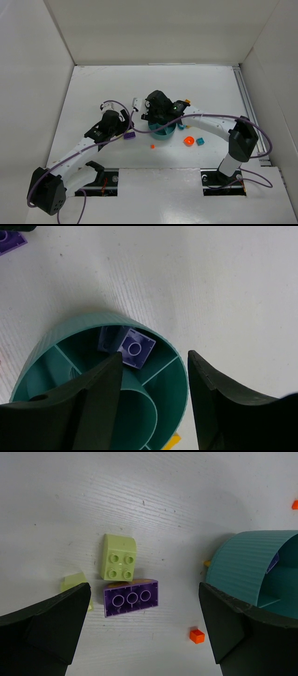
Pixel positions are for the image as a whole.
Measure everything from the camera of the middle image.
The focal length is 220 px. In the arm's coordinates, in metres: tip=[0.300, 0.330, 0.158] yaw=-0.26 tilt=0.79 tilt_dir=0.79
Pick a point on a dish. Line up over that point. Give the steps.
Dish: pixel (170, 378)
Spot straight below the gripper: (128, 337)
Offset right in the picture ≈ 0.045 m
Offset up in the picture ≈ -0.051 m
Picture right, in the arm's axes = (cos(yaw), sin(yaw)) = (cos(-0.26), sin(-0.26)) = (0.966, -0.257)
Picture up, in the arm's axes = (-sin(yaw), cos(yaw)) = (0.257, 0.966)
Move = offset right × picture right + offset up × picture up = 0.045 × (0.966, -0.257) + (-0.051) × (0.257, 0.966) = (0.030, -0.061) m
New position = tip + move = (0.300, 0.330) + (0.030, -0.061) = (0.330, 0.269) m
Distance to move = √(0.030² + (-0.061)²) = 0.068 m
Lined up before moving (within 0.02 m)? 0.068 ≥ 0.02, so no
